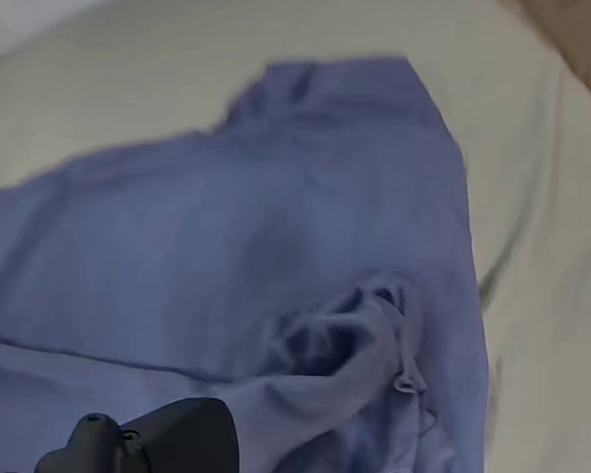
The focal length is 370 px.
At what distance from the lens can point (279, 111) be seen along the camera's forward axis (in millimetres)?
356

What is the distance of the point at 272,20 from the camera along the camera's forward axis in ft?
1.582

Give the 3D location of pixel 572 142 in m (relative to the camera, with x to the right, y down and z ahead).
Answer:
(0.251, -0.090, 0.273)

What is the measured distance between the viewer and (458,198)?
0.859ft

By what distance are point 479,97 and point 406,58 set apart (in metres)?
0.097

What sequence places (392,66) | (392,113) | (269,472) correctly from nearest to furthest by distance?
(269,472), (392,113), (392,66)

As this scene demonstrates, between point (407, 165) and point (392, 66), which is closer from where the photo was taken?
point (407, 165)

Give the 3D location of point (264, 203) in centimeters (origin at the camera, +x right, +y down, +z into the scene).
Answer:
(-2.5, -2.6, 30.1)

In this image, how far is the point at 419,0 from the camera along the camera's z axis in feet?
1.518

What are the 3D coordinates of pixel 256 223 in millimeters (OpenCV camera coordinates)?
(-30, -9, 292)

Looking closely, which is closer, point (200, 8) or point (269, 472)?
point (269, 472)

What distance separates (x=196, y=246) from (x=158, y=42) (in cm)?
40.2

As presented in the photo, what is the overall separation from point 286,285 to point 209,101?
0.240 m

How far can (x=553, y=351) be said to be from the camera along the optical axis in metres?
0.191

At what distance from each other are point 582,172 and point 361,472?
0.294 m

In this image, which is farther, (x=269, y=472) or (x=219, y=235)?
(x=219, y=235)

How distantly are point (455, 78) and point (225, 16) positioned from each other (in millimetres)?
374

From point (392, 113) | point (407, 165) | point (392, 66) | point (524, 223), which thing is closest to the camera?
point (524, 223)

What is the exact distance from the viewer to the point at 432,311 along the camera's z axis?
8.66 inches

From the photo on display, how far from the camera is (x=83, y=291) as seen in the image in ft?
0.971

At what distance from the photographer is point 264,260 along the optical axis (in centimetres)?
27.2

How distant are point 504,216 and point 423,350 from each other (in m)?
0.123

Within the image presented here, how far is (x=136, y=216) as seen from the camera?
1.068 feet
